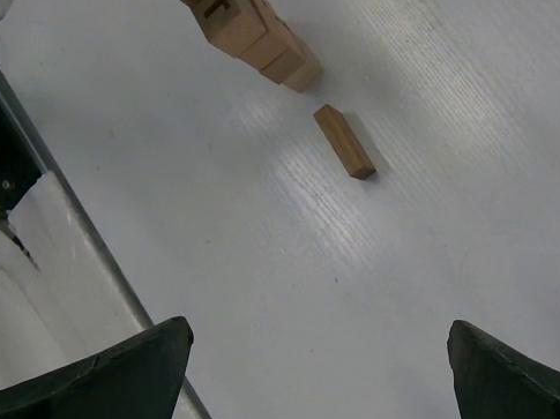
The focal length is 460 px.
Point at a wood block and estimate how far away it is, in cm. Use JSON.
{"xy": [345, 144], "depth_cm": 34.7}
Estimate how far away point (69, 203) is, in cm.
50.2
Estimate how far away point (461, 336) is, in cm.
13.5
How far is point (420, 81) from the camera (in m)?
0.350
